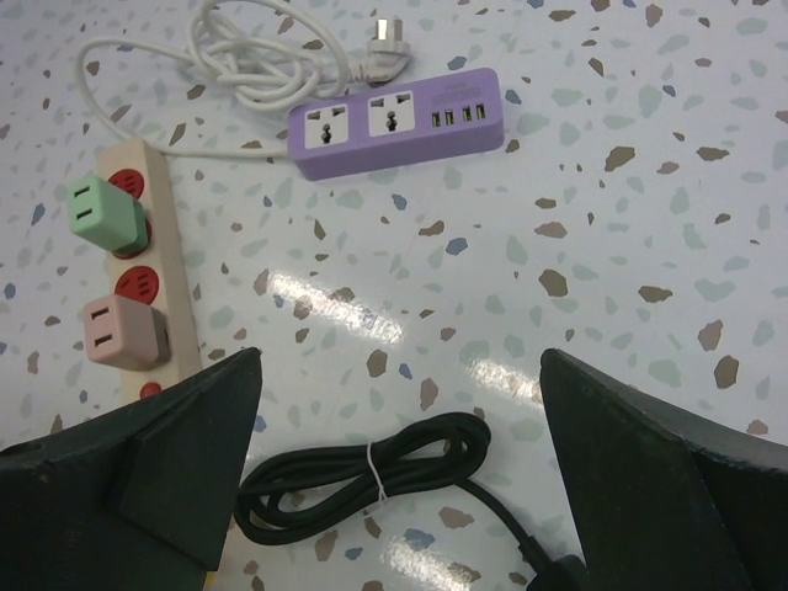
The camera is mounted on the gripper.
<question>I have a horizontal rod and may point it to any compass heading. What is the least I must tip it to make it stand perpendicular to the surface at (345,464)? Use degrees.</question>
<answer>76</answer>
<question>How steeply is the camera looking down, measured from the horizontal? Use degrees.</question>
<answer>69</answer>
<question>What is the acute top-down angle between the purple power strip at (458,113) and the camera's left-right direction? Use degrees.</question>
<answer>4</answer>
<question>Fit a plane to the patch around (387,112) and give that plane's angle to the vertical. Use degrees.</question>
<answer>88</answer>
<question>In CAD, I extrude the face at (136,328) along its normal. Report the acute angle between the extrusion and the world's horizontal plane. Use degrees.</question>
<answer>14</answer>
